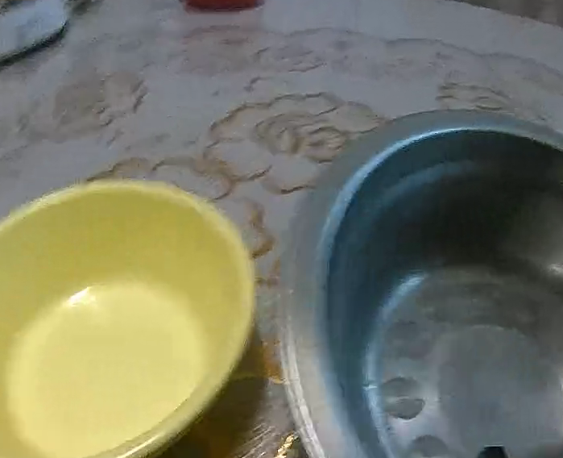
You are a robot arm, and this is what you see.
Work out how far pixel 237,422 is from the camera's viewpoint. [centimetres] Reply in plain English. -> Estimated at 15.9 cm.
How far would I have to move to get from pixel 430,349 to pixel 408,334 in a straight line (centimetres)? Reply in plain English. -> My estimate is 1.0 cm.
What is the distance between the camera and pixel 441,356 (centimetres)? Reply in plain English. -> 16.2 cm or so.
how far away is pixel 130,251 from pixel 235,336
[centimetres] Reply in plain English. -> Approximately 7.5 cm.
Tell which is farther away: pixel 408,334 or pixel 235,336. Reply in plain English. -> pixel 408,334
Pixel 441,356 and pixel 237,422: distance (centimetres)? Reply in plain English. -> Close to 7.5 cm.
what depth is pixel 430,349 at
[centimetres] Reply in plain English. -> It's 16.3 cm away.
